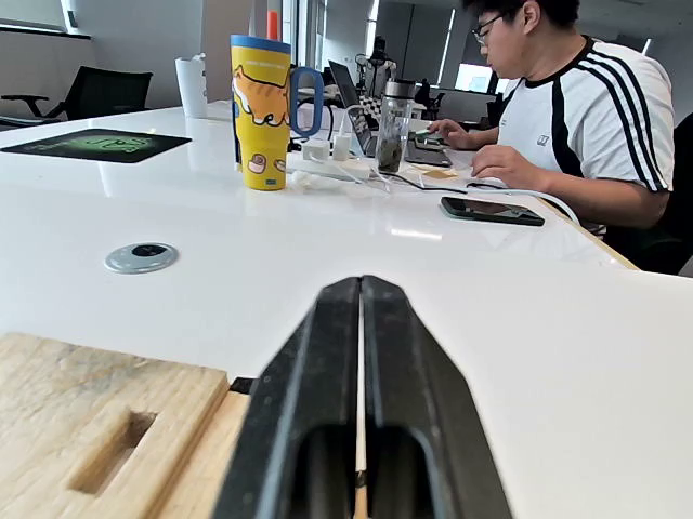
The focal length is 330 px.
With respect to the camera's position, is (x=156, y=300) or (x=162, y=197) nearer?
(x=156, y=300)

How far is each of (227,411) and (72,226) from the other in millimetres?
335

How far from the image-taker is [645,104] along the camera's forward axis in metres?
0.655

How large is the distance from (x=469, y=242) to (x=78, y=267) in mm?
430

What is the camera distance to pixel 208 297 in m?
0.274

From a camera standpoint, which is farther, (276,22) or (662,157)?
(662,157)

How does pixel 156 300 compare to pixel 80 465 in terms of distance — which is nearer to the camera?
pixel 80 465

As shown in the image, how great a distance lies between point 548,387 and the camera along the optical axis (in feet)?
0.748

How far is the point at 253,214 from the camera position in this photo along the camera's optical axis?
449 mm

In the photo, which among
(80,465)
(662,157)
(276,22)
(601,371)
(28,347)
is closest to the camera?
(80,465)

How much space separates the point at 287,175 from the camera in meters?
0.638

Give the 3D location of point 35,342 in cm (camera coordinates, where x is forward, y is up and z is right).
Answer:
(18.1, -3.7, -17.6)

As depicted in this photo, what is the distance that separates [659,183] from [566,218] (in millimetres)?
262

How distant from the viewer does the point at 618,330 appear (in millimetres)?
297

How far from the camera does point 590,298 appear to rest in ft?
1.122

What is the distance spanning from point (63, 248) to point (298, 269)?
225 mm

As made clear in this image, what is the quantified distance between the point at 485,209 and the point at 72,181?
64.2cm

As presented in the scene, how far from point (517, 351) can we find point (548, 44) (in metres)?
0.901

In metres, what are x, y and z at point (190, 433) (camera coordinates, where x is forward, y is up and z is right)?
(0.148, -0.071, -0.073)

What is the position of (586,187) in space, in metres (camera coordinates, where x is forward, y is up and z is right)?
(0.704, 0.188, 0.498)

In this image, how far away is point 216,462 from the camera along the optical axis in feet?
0.455

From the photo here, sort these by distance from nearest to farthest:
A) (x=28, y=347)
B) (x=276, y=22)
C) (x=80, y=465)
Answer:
1. (x=80, y=465)
2. (x=28, y=347)
3. (x=276, y=22)

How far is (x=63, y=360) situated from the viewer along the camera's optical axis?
0.173 m
